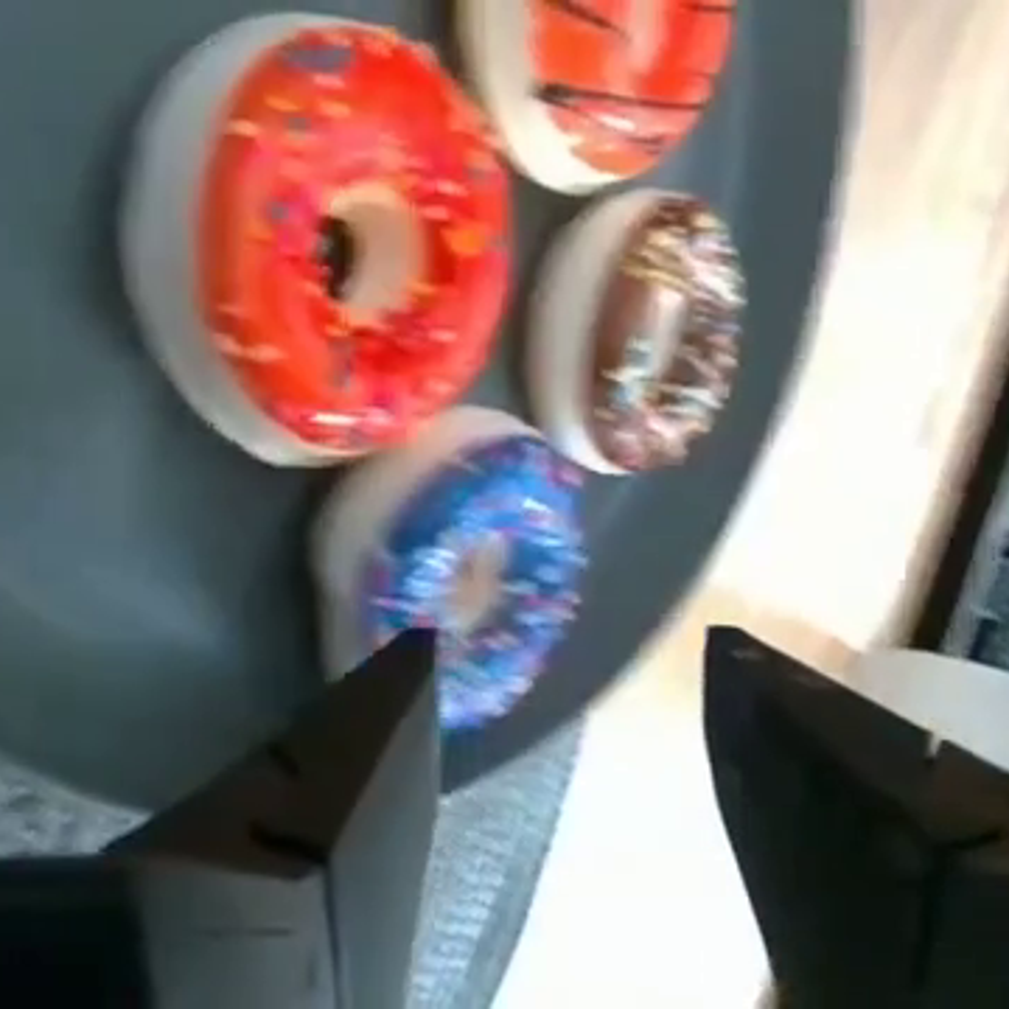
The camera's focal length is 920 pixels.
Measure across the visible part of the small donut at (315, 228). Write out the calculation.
True size ≈ 4.5 cm
Edge pixels: (121, 239), (508, 239)
Size in the image = 508 - 121 = 387 px
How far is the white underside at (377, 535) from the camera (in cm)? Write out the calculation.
True size ≈ 3.6 cm
Edge pixels: (319, 615), (472, 407)
Size in the image = √((472 - 319)² + (615 - 407)²) = 258 px
Depth = focal length × true size / size in the image = 920 × 3.6 / 258 = 12.8 cm
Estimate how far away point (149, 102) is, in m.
0.09
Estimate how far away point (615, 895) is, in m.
0.24
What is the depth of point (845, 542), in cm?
32.1
